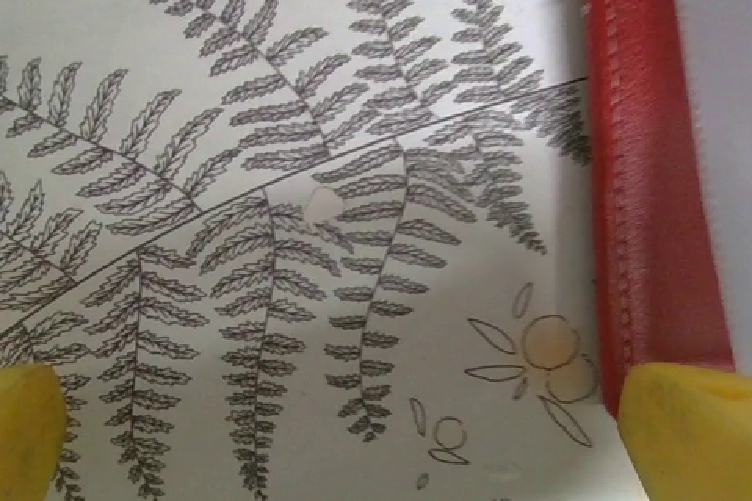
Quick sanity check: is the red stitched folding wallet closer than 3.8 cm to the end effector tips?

no

